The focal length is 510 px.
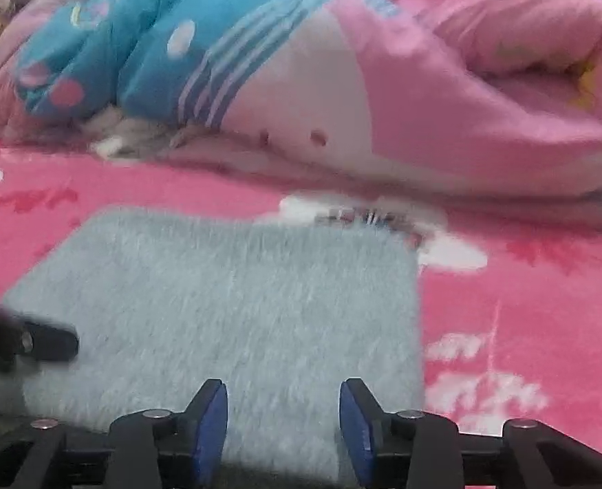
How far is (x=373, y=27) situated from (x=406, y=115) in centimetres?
10.5

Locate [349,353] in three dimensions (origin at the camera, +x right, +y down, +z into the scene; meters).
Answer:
(0.021, 0.048, 0.222)

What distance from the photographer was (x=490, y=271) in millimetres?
465

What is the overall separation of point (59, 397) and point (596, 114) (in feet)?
2.181

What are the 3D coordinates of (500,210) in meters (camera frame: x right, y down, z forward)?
(0.251, -0.044, 0.609)

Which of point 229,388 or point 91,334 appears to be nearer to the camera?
point 229,388

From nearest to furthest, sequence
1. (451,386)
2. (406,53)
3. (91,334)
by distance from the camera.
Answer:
(91,334) < (451,386) < (406,53)

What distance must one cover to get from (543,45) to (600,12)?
0.094 metres

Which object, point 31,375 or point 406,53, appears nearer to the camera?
point 31,375

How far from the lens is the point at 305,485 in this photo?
0.452 feet

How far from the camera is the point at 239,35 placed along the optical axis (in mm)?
614

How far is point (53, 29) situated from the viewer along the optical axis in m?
0.833

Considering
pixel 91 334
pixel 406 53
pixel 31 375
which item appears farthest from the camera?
pixel 406 53

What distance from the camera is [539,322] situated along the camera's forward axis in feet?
1.202

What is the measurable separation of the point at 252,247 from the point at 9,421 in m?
0.181

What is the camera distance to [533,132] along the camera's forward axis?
0.521 metres

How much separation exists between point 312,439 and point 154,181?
0.581 m

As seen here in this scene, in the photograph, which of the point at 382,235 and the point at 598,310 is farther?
the point at 598,310

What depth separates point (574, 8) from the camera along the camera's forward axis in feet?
1.736

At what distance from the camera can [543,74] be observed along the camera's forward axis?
63.6 centimetres

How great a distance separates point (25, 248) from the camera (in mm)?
433

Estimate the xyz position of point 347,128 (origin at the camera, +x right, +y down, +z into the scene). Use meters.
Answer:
(0.054, -0.135, 0.584)

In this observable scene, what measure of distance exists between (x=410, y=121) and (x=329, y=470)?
0.470 meters
